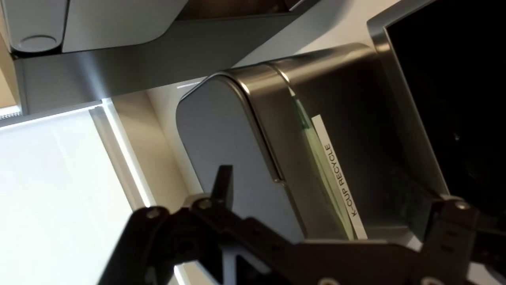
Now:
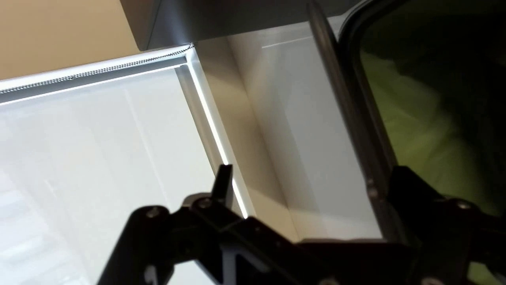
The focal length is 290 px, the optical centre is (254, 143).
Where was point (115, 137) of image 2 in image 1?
[20, 181]
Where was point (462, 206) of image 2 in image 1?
on the gripper
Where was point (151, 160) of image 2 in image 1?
[61, 201]
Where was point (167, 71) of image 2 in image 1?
[81, 112]
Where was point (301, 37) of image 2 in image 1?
hidden
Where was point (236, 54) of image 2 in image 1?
[150, 94]
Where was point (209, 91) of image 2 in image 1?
[123, 130]
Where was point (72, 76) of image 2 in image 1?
out of view
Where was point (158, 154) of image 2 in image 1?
[70, 195]
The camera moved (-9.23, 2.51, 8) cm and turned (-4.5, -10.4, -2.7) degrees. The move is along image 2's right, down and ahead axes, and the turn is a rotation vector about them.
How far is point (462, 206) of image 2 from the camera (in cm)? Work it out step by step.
Same point in image 1: it moves with the camera, so can't triangulate
Estimated depth: about 11.4 cm
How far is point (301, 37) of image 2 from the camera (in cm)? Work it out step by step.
Same point in image 1: hidden, so can't triangulate
Estimated depth: about 60.1 cm
